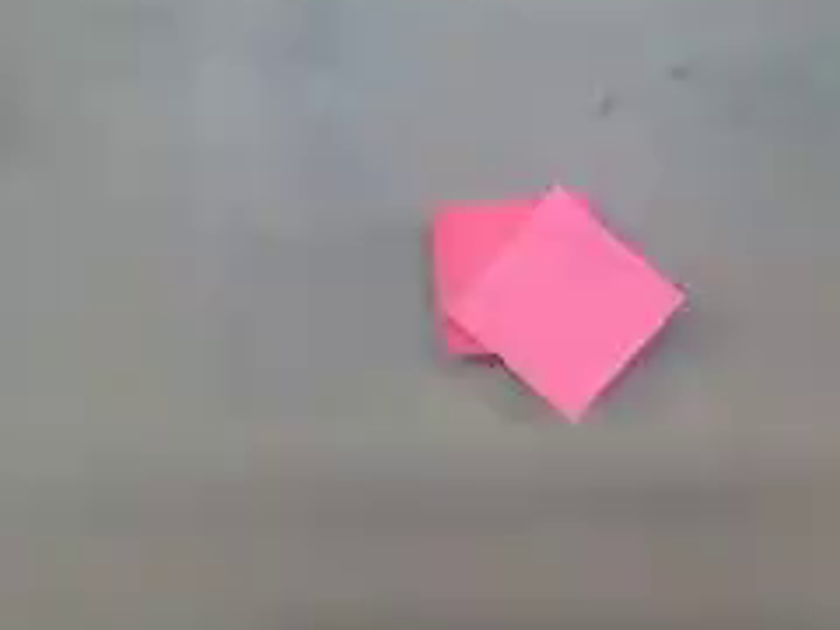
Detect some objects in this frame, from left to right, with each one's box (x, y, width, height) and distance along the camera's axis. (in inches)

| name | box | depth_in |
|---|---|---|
| pink sticky note | [430, 200, 106, 157] | 21.3 |
| pink sticky note | [444, 189, 242, 231] | 18.6 |

